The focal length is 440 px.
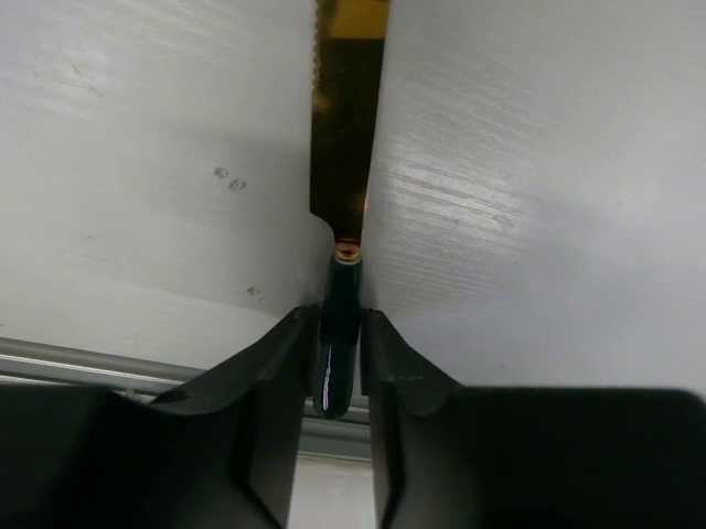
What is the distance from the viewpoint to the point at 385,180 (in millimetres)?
119

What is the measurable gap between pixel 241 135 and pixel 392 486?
8.6cm

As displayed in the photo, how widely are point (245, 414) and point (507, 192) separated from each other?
0.311ft

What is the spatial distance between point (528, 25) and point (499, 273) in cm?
7.4

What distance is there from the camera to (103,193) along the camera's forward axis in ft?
0.38

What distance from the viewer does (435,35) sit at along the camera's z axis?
0.10m

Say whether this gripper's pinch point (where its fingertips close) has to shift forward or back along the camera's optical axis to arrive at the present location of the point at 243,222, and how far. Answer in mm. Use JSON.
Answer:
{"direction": "back", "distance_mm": 25}

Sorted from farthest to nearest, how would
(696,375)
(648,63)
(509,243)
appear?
(696,375)
(509,243)
(648,63)

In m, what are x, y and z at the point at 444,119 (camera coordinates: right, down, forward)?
(0.023, -0.038, 0.109)

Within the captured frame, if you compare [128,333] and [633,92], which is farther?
[128,333]

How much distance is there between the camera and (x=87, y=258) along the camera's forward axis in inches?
5.04

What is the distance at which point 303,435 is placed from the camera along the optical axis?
0.662 ft

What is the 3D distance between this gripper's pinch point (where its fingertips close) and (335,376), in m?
0.02

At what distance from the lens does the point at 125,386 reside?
16.8 centimetres

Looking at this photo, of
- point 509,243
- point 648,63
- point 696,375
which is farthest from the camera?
point 696,375

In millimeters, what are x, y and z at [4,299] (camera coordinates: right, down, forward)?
(-110, 10, 136)

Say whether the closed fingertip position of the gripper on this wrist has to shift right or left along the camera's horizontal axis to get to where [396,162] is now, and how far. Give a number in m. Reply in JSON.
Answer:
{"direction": "right", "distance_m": 0.018}

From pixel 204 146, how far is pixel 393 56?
51mm

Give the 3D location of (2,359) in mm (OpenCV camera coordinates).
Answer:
(-125, 33, 153)

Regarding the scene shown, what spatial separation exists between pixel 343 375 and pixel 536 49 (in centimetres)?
11.4

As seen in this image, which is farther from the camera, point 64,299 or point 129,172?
point 64,299

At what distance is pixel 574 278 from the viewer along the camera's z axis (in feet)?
0.48

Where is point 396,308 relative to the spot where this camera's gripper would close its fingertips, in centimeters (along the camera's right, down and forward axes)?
(2.1, -0.3, 0.1)

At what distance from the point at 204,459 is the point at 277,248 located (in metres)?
0.08

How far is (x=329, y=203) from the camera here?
0.12 metres

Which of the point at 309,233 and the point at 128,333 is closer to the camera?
the point at 309,233

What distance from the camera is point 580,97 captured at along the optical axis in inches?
4.25
